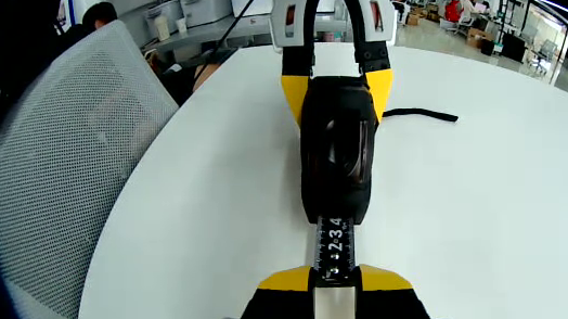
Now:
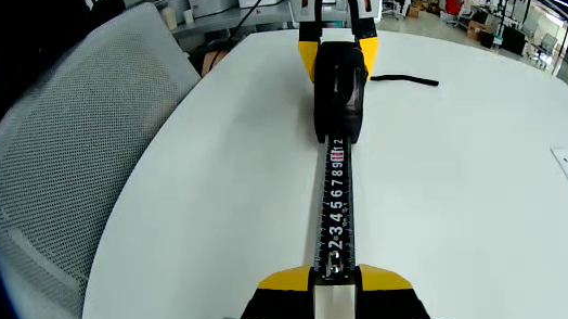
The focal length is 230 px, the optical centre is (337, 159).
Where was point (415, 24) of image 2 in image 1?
[414, 32]
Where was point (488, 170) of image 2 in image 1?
[514, 235]
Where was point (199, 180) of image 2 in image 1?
[170, 257]
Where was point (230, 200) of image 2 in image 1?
[205, 290]
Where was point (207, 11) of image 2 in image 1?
[201, 20]
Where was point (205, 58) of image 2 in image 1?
[196, 71]
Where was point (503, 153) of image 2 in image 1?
[529, 207]
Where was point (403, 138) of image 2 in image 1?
[419, 201]
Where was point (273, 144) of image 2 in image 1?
[255, 214]
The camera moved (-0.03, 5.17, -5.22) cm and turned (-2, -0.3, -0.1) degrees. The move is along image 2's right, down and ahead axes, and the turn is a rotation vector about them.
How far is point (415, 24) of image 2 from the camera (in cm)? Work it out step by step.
Match in image 1: (414, 32)
Lens distortion: too large to triangulate
Depth by eye ≈ 350.8 cm
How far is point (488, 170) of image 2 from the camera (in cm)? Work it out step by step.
Match in image 1: (514, 235)
Lens distortion: too large to triangulate
Depth by eye ≈ 20.7 cm
